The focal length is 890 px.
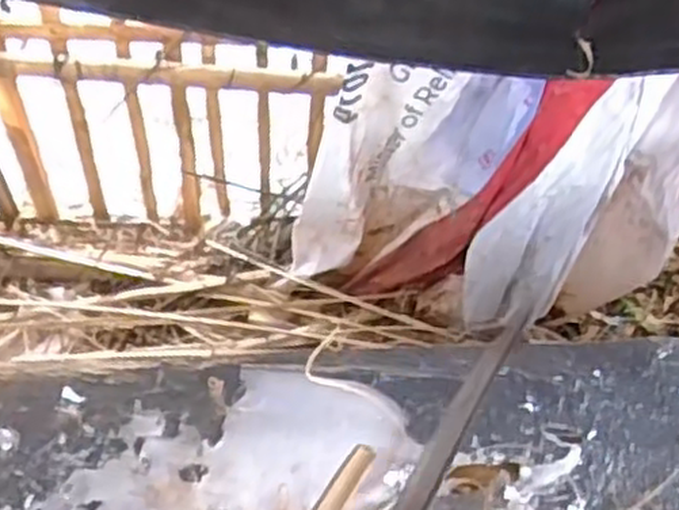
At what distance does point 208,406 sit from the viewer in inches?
27.73

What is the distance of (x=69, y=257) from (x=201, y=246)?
0.728 ft

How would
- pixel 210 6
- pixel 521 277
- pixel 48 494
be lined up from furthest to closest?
pixel 521 277 → pixel 210 6 → pixel 48 494

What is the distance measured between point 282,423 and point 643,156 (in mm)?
790

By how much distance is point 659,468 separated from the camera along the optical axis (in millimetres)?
695

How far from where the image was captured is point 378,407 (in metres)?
0.715

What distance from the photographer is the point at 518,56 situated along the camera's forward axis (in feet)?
3.506

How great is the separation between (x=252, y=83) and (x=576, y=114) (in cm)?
46.9

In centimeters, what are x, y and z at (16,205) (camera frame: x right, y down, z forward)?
(-58.1, -8.9, 164.1)

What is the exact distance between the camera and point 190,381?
73.2 centimetres

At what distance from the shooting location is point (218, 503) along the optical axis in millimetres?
653

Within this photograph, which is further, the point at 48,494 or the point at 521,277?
the point at 521,277

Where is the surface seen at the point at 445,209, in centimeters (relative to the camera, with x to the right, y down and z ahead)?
(15.6, -6.7, 130.7)

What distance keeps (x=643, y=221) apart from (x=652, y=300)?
0.192m

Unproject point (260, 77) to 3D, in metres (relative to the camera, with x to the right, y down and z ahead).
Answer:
(-0.114, -0.257, 1.303)

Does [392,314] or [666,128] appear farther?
[392,314]

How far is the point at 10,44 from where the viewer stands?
1.345 m

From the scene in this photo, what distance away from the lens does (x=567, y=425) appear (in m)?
0.713

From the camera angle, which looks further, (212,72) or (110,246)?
(110,246)

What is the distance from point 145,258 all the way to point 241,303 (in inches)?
7.90

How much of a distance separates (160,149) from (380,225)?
43.6 centimetres

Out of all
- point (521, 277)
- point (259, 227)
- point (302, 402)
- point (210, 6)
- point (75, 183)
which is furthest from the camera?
point (75, 183)

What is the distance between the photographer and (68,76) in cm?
133.1
